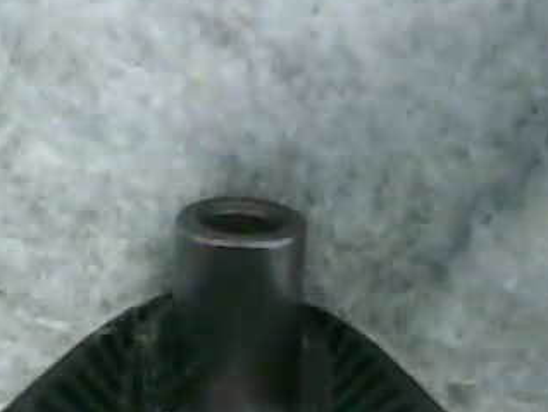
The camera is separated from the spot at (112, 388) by 10.0 cm.
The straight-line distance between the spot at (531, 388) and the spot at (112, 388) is 6.6 cm.
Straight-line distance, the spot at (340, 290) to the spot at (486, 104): 3.5 cm.
